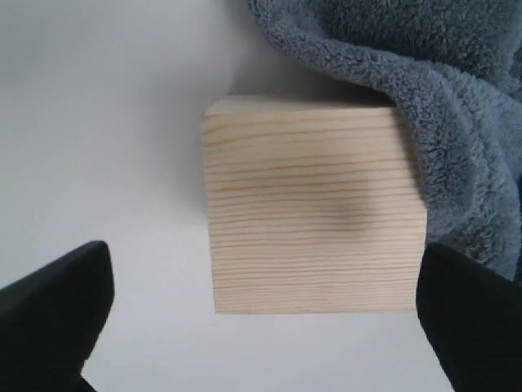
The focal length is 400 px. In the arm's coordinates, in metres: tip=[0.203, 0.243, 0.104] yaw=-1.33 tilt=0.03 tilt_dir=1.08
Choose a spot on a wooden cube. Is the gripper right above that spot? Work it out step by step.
Wooden cube: pixel (314, 215)
Spot straight below the gripper: (265, 241)
Gap right in the image ≈ 0.018 m
Gap up in the image ≈ 0.011 m
Image right, in the arm's axes = (cos(yaw), sin(yaw)) = (cos(-1.33), sin(-1.33)) = (0.238, -0.971)
Image up, in the arm's axes = (-sin(yaw), cos(yaw)) = (0.971, 0.238)
Move = gap right · image right + gap up · image up = 0.018 · (0.238, -0.971) + 0.011 · (0.971, 0.238) = (0.015, -0.015) m
New position = tip + move = (0.203, 0.243) + (0.015, -0.015) = (0.218, 0.228) m
Length of the move = √(0.015² + (-0.015)²) = 0.021 m
Lined up (within 0.02 m)? 0.021 ≥ 0.02, so no
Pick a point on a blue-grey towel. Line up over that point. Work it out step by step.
Blue-grey towel: pixel (423, 65)
Spot straight below the gripper: (265, 241)
Gap right in the image ≈ 0.053 m
Gap up in the image ≈ 0.063 m
Image right, in the arm's axes = (cos(yaw), sin(yaw)) = (cos(-1.33), sin(-1.33)) = (0.238, -0.971)
Image up, in the arm's axes = (-sin(yaw), cos(yaw)) = (0.971, 0.238)
Move = gap right · image right + gap up · image up = 0.053 · (0.238, -0.971) + 0.063 · (0.971, 0.238) = (0.074, -0.036) m
New position = tip + move = (0.203, 0.243) + (0.074, -0.036) = (0.277, 0.207) m
Length of the move = √(0.074² + (-0.036)²) = 0.082 m
Lined up before the move (within 0.02 m)? 0.082 ≥ 0.02, so no
